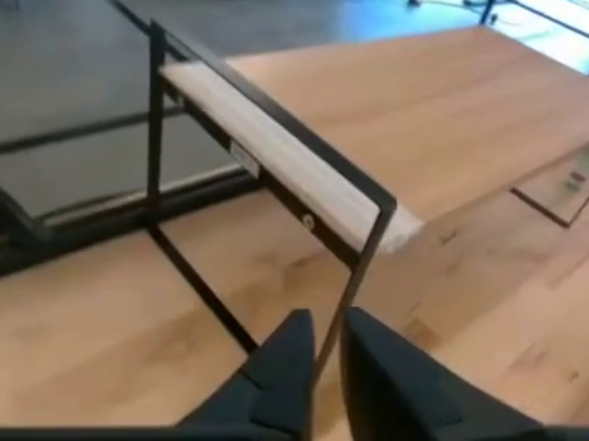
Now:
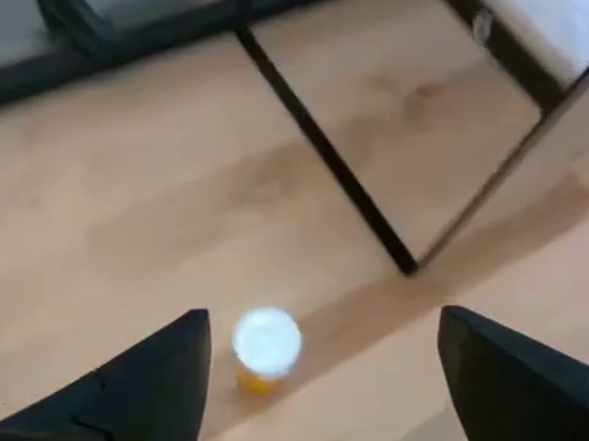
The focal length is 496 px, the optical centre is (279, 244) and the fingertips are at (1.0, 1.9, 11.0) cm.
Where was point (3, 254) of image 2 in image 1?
out of view
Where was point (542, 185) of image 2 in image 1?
[395, 328]
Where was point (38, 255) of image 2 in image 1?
out of view
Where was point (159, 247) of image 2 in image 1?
[84, 403]
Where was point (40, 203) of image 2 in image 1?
out of view
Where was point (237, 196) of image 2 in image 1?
[150, 355]
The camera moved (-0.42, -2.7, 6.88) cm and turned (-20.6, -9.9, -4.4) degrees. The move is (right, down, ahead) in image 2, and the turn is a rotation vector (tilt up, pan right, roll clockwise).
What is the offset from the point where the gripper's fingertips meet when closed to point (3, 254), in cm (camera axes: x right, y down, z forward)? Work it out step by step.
Same point in image 1: out of view, so can't triangulate
Depth by eye ≈ 26.3 cm
Right of the camera ≈ -14.8 cm
Down from the camera ≈ 0.5 cm
Offset = (right, down, depth) - fingertips = (-14.8, 0.5, 26.3) - (1.0, 1.9, 11.0) = (-15.8, -1.4, 15.3) cm
If I closed now, would that point be between the fingertips? no
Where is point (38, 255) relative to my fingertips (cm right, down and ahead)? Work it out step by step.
Same point in image 1: out of view, so can't triangulate
Depth by eye ≈ 26.4 cm
Right of the camera = (x - centre x) * depth / focal length = (38 - 279) * 26.4 / 496 = -12.8 cm
Down from the camera = (y - centre y) * depth / focal length = (255 - 244) * 26.4 / 496 = 0.6 cm
Offset = (right, down, depth) - fingertips = (-12.8, 0.6, 26.4) - (1.0, 1.9, 11.0) = (-13.8, -1.3, 15.4) cm
If I closed now, would that point be between the fingertips? no
